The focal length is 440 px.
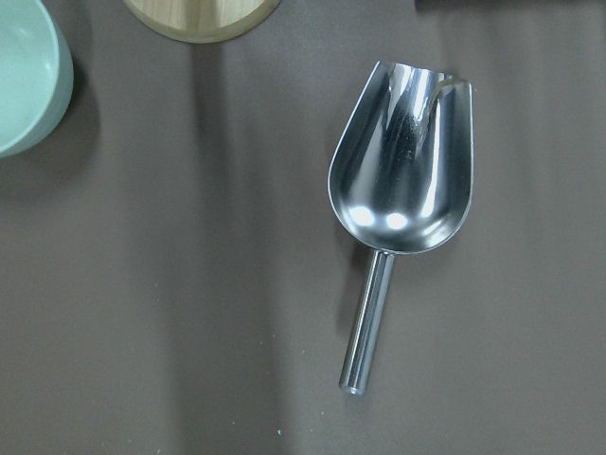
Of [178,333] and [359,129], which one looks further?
[178,333]

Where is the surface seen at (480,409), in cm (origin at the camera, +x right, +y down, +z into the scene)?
(13.3, 13.8, 32.9)

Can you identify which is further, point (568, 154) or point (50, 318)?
point (50, 318)

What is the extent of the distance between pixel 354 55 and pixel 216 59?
10.8 centimetres

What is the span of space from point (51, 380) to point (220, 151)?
0.746ft

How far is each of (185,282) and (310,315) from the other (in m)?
0.101

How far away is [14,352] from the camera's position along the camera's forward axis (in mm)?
351

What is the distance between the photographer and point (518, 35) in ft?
1.080

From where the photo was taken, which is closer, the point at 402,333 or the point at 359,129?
the point at 359,129

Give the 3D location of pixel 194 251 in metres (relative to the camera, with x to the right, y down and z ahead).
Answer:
(-0.086, 0.020, 0.343)

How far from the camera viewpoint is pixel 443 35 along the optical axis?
1.092 ft

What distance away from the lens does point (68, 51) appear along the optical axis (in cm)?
31.2

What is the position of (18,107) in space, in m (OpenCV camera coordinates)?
(-0.227, -0.094, 0.346)

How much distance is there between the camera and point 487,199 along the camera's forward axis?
12.99 inches

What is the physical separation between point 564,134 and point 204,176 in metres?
0.275

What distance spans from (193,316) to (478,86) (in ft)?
0.920

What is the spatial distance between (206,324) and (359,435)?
14.5 cm

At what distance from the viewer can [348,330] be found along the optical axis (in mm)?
336

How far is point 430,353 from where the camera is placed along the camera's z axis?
332mm

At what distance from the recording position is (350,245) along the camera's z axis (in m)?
0.337

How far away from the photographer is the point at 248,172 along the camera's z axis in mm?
341
